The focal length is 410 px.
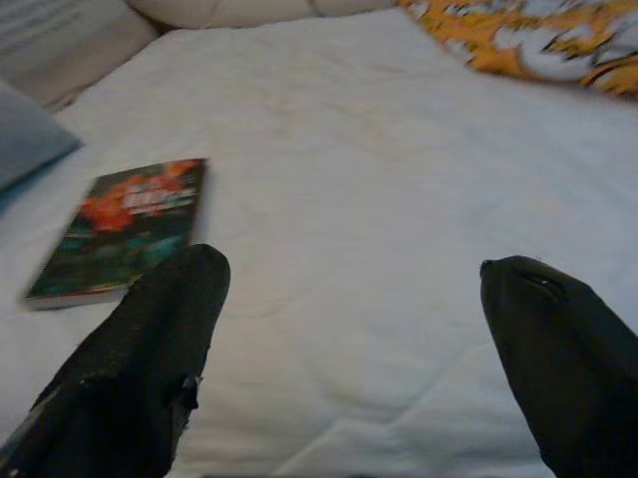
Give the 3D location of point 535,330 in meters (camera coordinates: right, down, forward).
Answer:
(0.040, 0.017, 0.077)

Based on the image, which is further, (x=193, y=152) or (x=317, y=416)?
(x=193, y=152)

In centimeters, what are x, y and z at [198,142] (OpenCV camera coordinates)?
(-17.3, -13.5, 56.0)

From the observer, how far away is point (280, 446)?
0.944ft

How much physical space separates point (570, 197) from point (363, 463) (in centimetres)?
32.6

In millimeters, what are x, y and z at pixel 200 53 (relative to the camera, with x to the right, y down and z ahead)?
(-281, -427, 921)

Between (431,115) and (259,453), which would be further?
(431,115)

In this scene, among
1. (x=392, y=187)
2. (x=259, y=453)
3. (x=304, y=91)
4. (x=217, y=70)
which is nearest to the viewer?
(x=259, y=453)

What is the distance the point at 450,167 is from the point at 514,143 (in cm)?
10.3

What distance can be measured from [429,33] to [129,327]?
3.287 feet

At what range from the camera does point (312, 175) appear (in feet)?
1.57

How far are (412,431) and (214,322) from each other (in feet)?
0.79

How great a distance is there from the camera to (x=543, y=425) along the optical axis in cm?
7.5

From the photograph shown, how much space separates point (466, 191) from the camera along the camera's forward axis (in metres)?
0.43

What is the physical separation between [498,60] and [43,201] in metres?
0.70

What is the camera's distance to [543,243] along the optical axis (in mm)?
367

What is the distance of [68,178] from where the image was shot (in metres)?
0.50

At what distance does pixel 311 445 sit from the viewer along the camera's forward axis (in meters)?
0.29

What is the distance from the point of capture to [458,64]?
2.432 feet

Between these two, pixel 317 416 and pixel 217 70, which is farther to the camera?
pixel 217 70

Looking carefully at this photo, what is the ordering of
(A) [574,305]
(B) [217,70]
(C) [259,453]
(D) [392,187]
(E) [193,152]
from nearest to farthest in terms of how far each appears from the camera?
(A) [574,305]
(C) [259,453]
(D) [392,187]
(E) [193,152]
(B) [217,70]

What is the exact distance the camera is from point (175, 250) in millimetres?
373

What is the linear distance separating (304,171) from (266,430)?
29.3 cm
